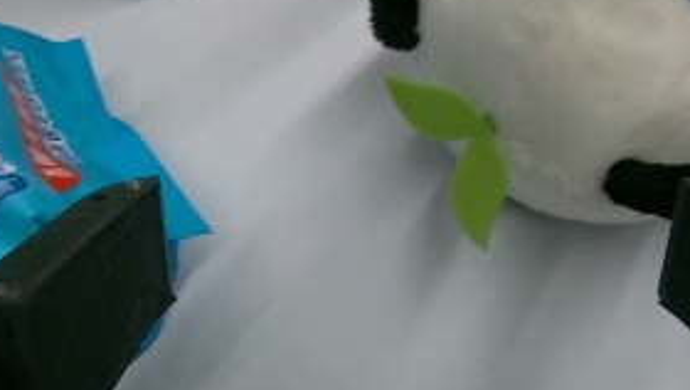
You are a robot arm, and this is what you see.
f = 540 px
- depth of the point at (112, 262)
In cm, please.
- around 7.9 centimeters
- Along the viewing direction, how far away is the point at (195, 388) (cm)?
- around 16.2 centimeters
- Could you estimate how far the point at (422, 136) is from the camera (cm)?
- around 21.7 centimeters
